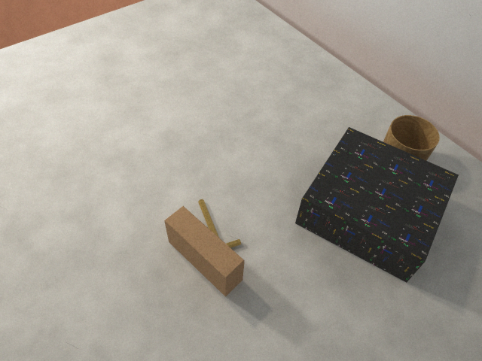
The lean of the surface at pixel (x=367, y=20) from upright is 0 degrees.
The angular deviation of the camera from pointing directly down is 37 degrees.
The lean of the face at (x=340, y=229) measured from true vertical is 0 degrees.
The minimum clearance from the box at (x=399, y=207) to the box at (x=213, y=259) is 11.5 cm.
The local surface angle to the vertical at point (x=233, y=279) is 0 degrees.
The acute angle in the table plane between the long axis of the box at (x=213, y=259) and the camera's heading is 49 degrees.
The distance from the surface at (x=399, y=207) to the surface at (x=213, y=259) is 24.9 cm.
